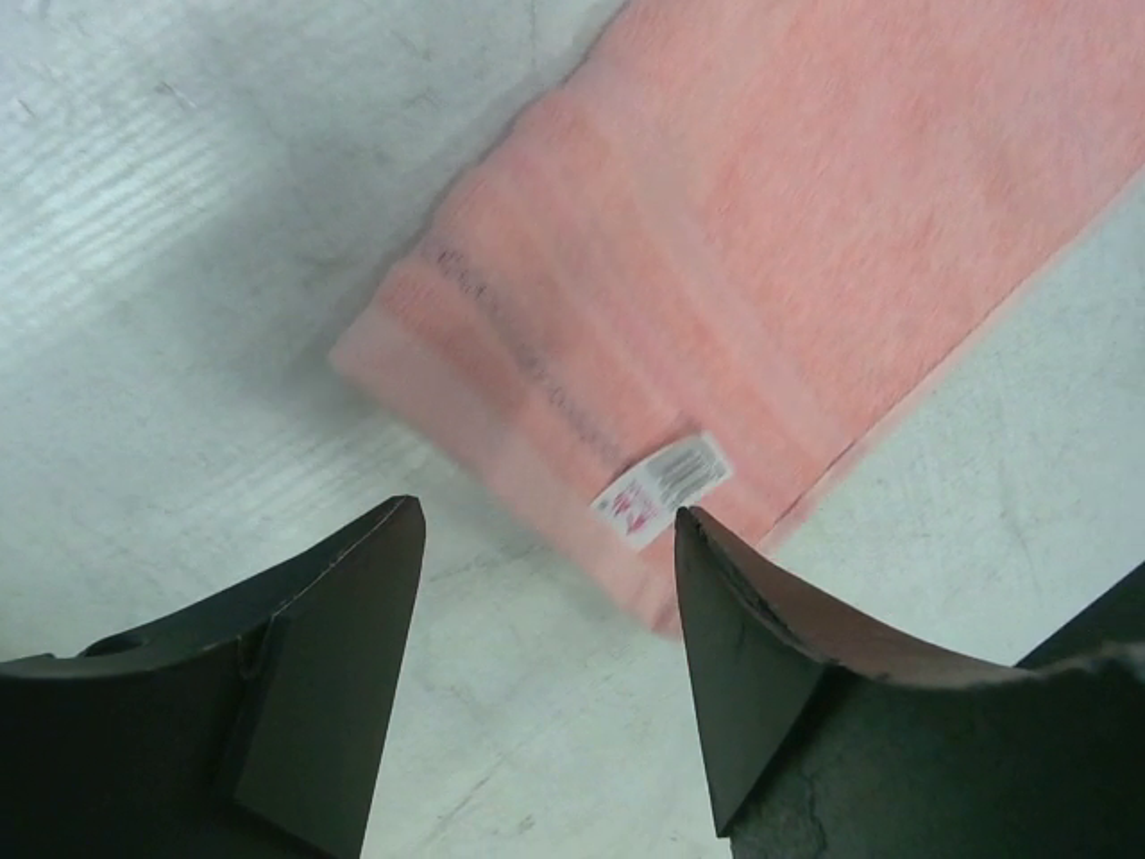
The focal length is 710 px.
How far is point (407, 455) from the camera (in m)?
0.202
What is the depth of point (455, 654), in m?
0.236
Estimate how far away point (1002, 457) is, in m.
0.298
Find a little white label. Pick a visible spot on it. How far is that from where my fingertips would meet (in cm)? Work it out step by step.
Where the fingertips would meet: at (545, 518), depth ≈ 14.9 cm
Little white label: at (662, 487), depth ≈ 23.9 cm
Ahead = object depth - fingertip depth = 23.9 - 14.9 = 9.0 cm
Right of the fingertips ≈ 3.7 cm
Down from the fingertips ≈ 0.0 cm
Distance = √(ahead² + right² + down²) = √(9.0² + 3.7² + 0.0²) = 9.7 cm
